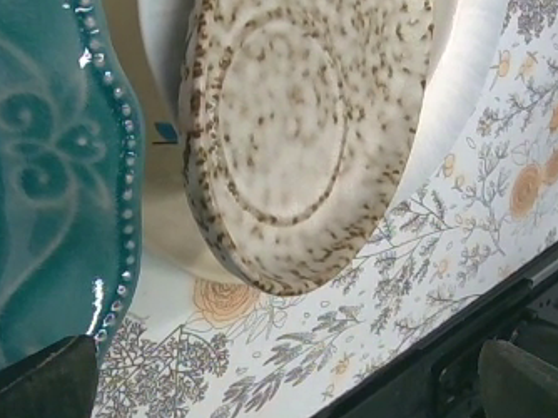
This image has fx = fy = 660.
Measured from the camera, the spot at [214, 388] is 30 cm away.
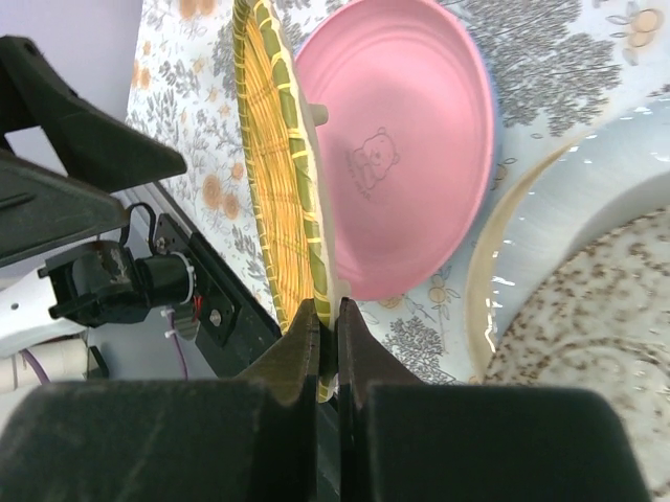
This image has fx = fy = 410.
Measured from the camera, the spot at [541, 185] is 19 cm away.
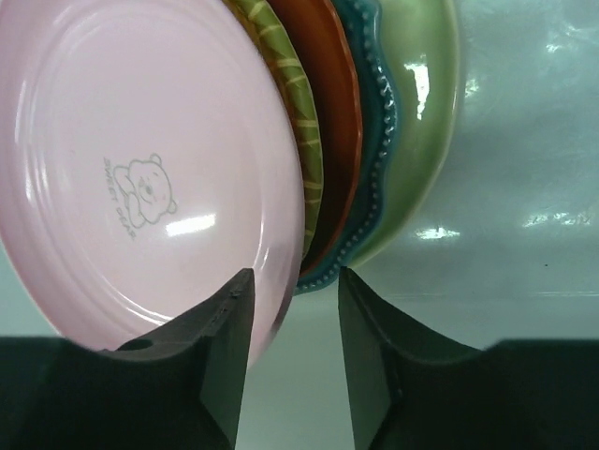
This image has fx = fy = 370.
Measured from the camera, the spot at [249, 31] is 12 cm away.
